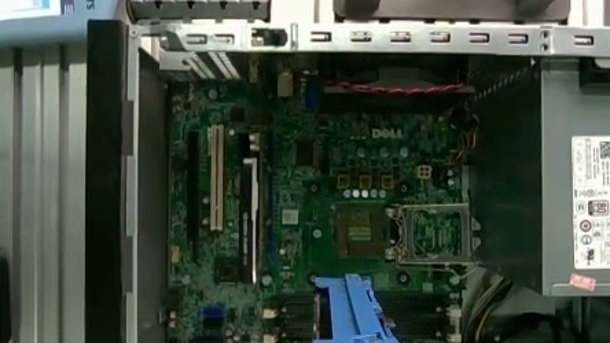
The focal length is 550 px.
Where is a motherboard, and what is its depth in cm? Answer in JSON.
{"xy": [294, 190], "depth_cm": 45.2}
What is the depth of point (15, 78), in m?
0.465
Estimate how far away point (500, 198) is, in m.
0.385
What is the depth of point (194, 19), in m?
0.343
